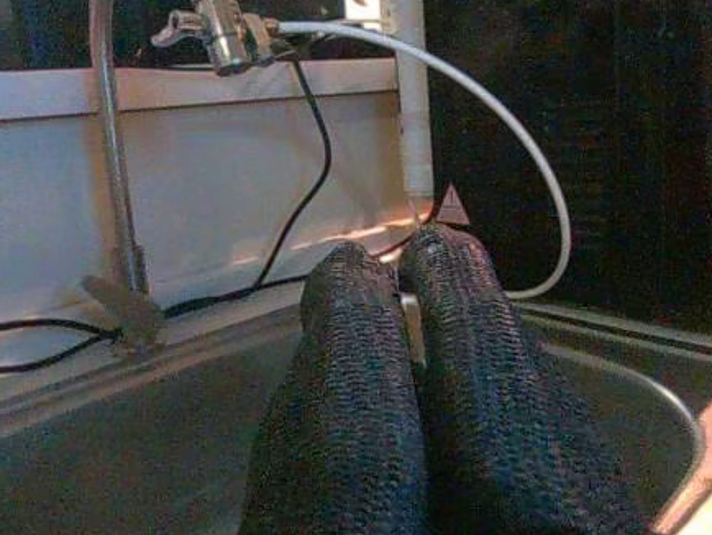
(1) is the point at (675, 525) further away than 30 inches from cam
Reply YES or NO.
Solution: NO.
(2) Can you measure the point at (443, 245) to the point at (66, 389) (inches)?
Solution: 18.3 inches.
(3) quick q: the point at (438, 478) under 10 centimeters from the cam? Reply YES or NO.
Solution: YES.
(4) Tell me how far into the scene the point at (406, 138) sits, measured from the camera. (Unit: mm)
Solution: 678 millimeters.
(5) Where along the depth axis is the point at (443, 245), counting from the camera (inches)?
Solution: 3.6 inches.
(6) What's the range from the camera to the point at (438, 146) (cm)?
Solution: 63.9 centimeters.
